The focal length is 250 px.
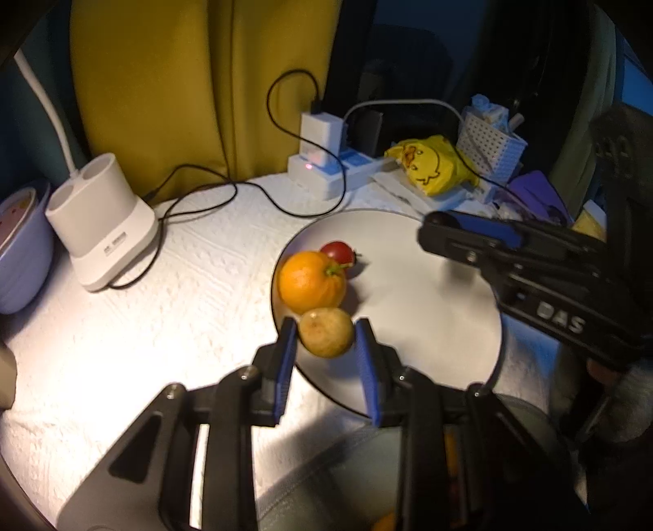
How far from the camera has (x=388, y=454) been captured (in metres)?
0.117

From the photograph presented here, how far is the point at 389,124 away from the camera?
0.899 feet

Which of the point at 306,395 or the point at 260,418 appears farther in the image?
the point at 306,395

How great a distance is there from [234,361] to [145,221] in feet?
0.510

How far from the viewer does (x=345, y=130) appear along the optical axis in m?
0.290

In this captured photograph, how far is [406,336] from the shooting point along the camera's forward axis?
0.561 feet

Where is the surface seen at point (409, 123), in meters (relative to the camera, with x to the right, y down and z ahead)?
(0.120, -0.197, 0.296)

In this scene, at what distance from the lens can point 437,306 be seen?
192 mm

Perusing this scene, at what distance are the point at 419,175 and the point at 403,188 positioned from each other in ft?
0.084

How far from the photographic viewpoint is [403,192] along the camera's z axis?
0.280 meters

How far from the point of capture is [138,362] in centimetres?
12.9

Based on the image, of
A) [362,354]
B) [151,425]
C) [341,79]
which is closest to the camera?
[151,425]

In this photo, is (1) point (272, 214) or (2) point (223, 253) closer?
(2) point (223, 253)

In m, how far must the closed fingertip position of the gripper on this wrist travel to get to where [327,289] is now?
0.027

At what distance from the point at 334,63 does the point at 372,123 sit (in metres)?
0.110

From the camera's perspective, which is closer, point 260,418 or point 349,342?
point 260,418

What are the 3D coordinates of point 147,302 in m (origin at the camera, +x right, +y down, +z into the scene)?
(-0.140, 0.030, 0.161)

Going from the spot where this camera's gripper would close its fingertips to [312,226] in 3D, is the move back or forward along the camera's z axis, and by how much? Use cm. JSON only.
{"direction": "forward", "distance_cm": 6.7}

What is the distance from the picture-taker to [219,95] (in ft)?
0.632

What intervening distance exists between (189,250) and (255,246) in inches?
2.40

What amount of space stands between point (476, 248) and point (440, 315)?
0.094m

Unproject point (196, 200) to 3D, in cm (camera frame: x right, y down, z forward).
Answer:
(-14.3, -7.2, 24.8)

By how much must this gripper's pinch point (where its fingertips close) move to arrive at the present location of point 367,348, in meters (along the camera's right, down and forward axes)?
(0.018, -0.001, -0.035)

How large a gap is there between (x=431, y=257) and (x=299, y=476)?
204 mm

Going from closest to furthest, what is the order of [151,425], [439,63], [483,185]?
[151,425] → [483,185] → [439,63]

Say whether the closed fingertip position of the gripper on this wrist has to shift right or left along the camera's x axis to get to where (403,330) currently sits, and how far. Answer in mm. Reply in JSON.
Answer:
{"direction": "right", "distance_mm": 58}

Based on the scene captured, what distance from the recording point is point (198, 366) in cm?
14.0
